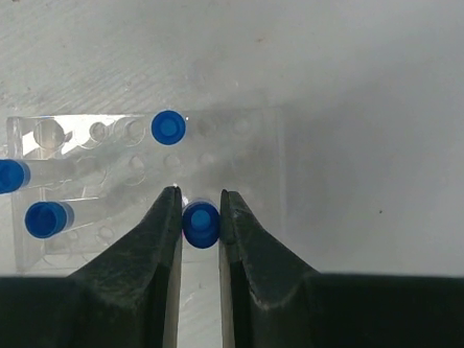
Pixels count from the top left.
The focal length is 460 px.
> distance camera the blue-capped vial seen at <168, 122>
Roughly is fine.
17 centimeters.
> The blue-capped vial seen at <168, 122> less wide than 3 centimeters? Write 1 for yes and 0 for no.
1
